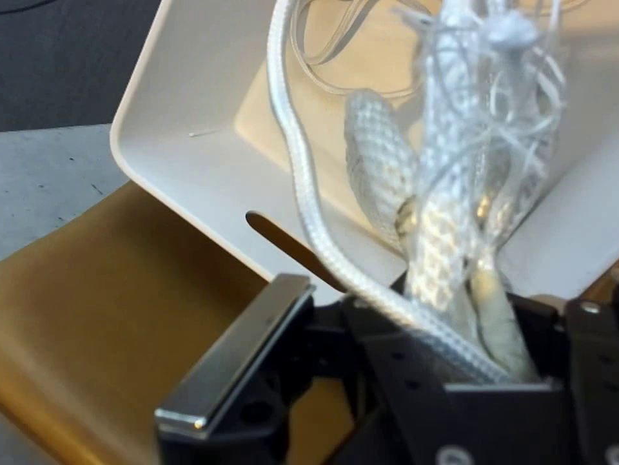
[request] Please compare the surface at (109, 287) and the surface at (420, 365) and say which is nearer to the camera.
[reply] the surface at (420, 365)
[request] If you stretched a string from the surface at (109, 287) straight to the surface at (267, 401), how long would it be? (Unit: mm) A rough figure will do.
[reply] 268 mm
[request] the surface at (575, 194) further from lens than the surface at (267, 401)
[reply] yes
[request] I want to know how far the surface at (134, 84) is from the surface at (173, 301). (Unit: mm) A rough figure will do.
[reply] 150 mm
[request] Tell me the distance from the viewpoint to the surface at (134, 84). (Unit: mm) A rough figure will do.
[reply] 312 mm
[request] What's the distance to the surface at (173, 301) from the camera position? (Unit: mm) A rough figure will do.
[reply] 348 mm
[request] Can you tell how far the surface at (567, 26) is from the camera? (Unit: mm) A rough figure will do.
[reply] 339 mm
